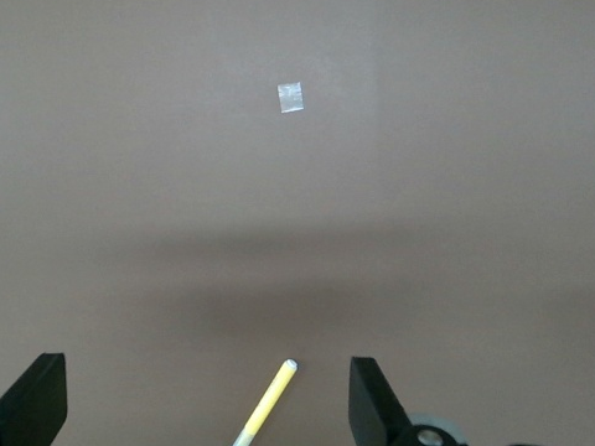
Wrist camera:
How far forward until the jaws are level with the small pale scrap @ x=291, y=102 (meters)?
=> 0.365 m
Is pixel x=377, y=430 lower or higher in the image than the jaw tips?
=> lower
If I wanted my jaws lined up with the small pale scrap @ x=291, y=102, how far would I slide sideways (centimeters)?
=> 6.6 cm right
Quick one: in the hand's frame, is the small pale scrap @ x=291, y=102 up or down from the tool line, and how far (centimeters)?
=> 12.0 cm up
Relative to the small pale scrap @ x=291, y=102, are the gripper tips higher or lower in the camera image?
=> lower
